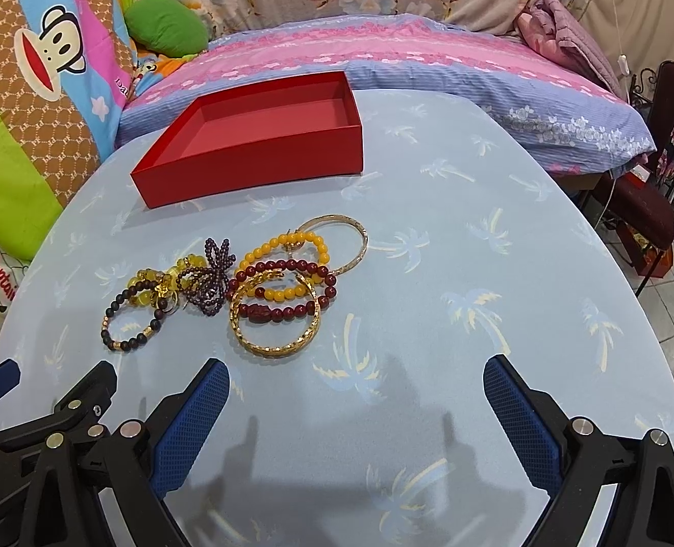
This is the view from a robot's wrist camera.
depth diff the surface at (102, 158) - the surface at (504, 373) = 36.0cm.
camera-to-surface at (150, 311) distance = 21.6cm.
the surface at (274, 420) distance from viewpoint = 15.9cm.
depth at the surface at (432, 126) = 35.9cm.
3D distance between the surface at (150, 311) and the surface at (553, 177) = 72.3cm.
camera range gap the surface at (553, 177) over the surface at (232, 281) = 32.3cm.
